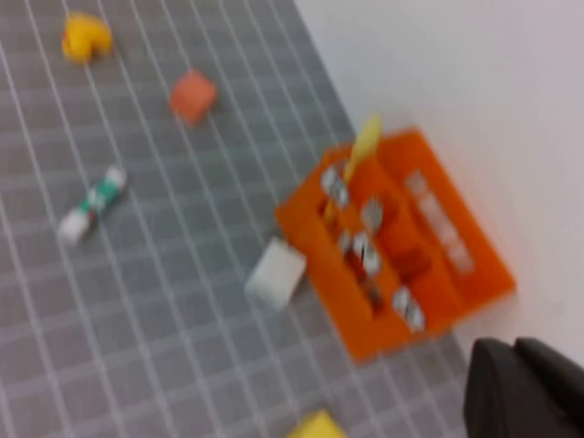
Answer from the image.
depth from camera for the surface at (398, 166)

0.609m

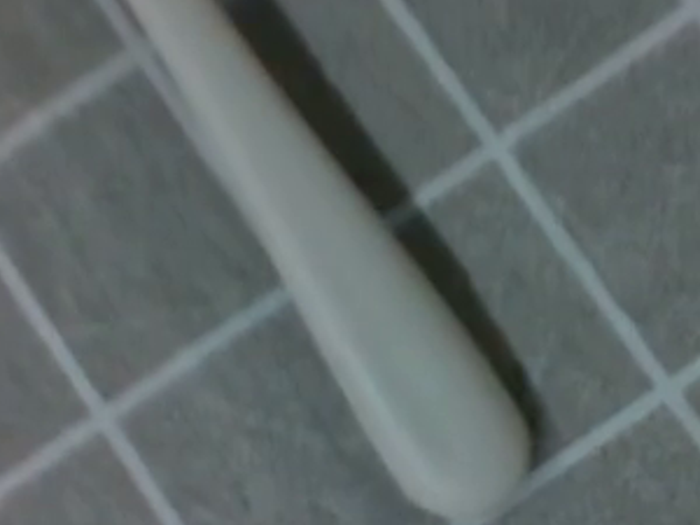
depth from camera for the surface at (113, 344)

0.251m

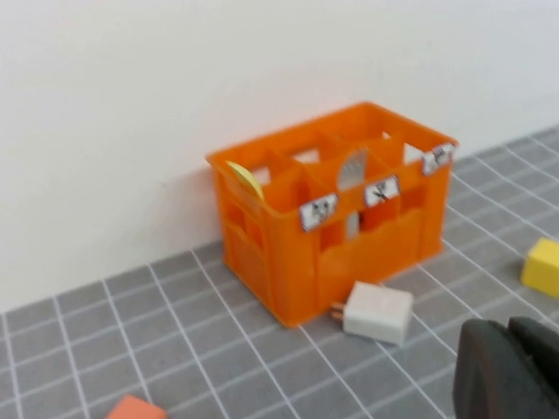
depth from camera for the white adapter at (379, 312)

0.500m

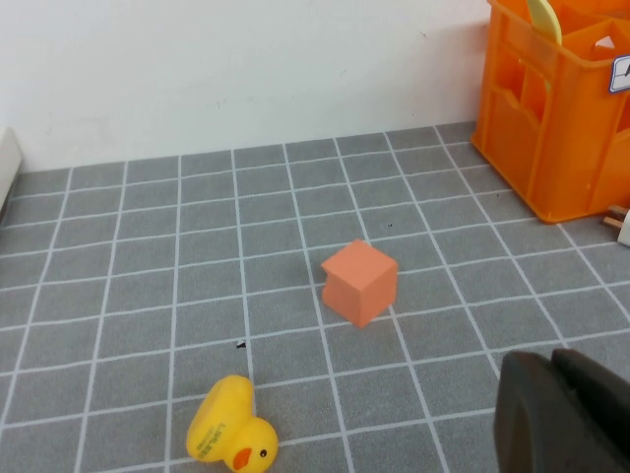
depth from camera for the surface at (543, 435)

0.081m

